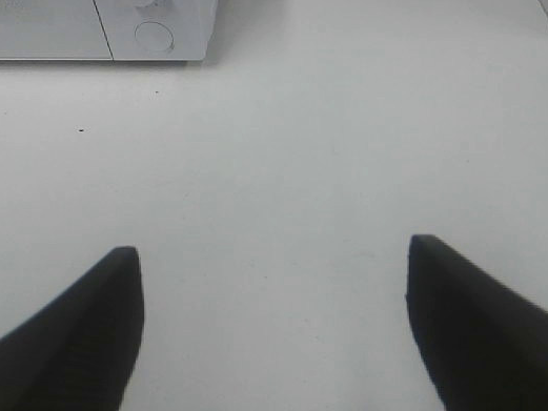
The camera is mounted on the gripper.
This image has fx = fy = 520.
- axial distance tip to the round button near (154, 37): 0.396 metres
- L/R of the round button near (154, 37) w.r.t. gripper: left
